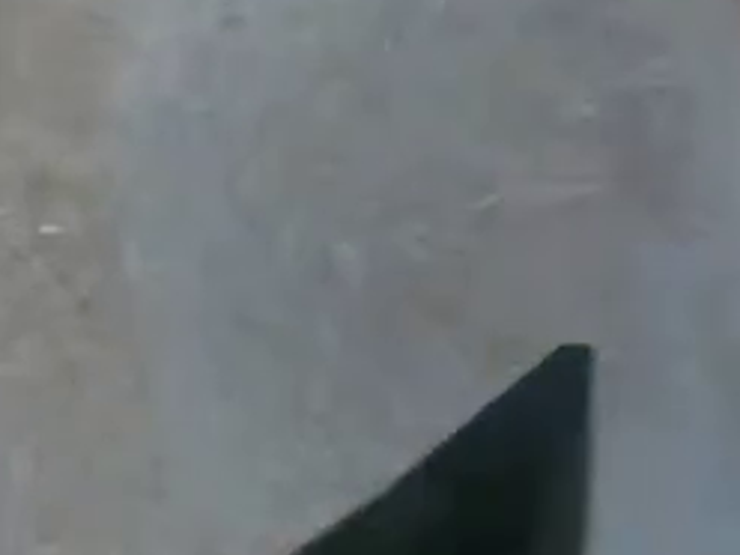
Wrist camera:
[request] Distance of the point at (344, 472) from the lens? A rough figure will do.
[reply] About 6 inches
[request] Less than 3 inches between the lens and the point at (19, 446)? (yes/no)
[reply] No
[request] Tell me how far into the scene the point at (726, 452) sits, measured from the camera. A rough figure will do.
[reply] About 7 inches
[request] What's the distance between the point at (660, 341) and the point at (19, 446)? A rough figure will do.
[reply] About 4 inches
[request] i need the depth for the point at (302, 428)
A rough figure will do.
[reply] About 6 inches
